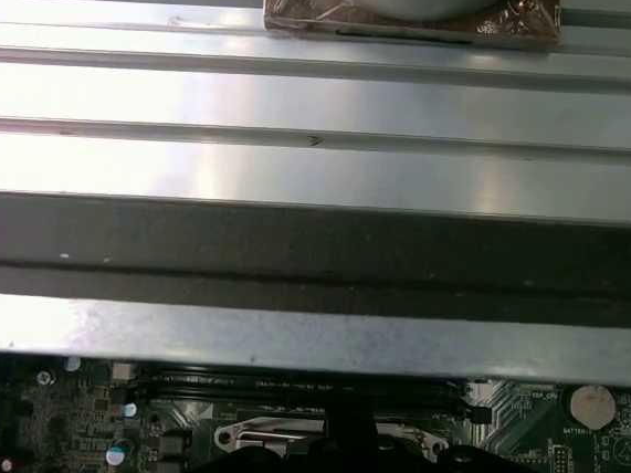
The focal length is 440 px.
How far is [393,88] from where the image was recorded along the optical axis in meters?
0.240

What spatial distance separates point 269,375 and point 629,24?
27.4cm

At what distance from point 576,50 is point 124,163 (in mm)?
256

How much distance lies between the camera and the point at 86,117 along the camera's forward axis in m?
0.239

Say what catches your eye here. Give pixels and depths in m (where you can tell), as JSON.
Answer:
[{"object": "case wall", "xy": [325, 255]}, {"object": "cover", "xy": [264, 433], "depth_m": 0.188}]

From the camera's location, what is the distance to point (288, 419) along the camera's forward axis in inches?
7.47

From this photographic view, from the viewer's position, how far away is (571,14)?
246 millimetres

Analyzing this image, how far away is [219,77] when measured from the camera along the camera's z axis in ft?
0.792

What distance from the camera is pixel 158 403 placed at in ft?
0.631

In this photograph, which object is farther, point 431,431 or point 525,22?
point 525,22

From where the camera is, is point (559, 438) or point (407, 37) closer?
point (559, 438)

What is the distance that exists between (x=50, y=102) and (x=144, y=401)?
168 mm

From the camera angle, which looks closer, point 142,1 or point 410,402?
point 410,402

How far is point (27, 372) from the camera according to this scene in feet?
0.638

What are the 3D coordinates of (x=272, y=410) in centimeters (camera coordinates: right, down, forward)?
(-1.9, 7.7, 19.1)

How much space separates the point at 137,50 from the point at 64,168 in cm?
7.6

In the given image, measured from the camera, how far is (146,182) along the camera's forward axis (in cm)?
23.6

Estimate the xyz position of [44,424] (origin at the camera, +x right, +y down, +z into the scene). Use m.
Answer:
(-0.120, 0.083, 0.191)
